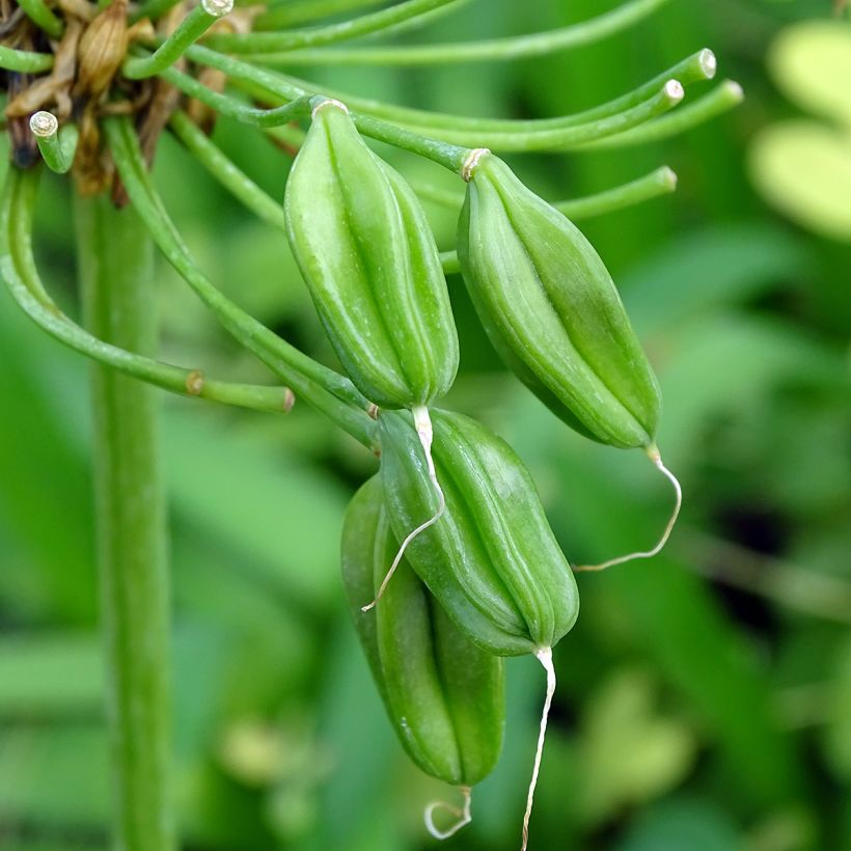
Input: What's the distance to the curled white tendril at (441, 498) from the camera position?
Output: The curled white tendril at (441, 498) sits about 200 mm away.
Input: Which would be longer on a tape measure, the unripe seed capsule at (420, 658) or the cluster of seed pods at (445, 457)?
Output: The cluster of seed pods is physically larger.
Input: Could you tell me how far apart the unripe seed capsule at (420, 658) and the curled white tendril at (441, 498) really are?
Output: It comes to 27 mm.
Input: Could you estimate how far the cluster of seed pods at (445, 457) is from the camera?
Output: The camera is 207 mm from the cluster of seed pods at (445, 457).
